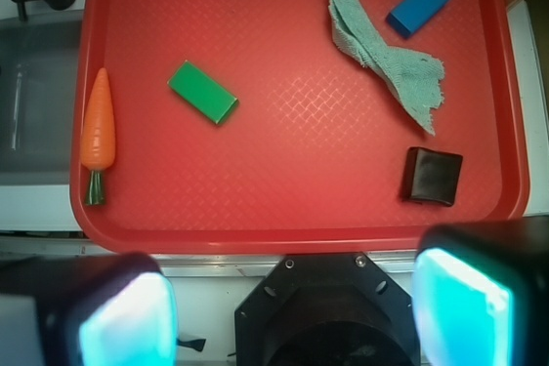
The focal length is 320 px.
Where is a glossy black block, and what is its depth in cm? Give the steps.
Position in the image: (433, 176)
Edges: (404, 173), (457, 183)
Apparent size = sqrt((457 - 404)**2 + (183 - 173)**2) = 54 px
Physical size ~ 4.6 cm
Depth = focal length * physical size / apparent size = 320 * 4.6 / 54 = 27.3 cm
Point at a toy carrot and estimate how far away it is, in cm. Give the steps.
Position in the image: (98, 131)
Edges: (98, 72), (98, 204)
Apparent size = 204 - 72 = 132 px
Physical size ~ 12.1 cm
Depth = focal length * physical size / apparent size = 320 * 12.1 / 132 = 29.3 cm
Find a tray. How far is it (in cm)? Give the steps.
Position in the image: (292, 226)
Edges: (76, 97), (517, 91)
Apparent size = sqrt((517 - 76)**2 + (97 - 91)**2) = 441 px
Physical size ~ 40.8 cm
Depth = focal length * physical size / apparent size = 320 * 40.8 / 441 = 29.6 cm
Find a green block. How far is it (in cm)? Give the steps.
Position in the image: (202, 92)
Edges: (176, 71), (229, 113)
Apparent size = sqrt((229 - 176)**2 + (113 - 71)**2) = 68 px
Physical size ~ 6.4 cm
Depth = focal length * physical size / apparent size = 320 * 6.4 / 68 = 30.1 cm
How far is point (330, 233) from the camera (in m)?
0.280
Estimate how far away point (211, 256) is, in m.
0.288
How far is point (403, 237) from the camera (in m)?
0.270
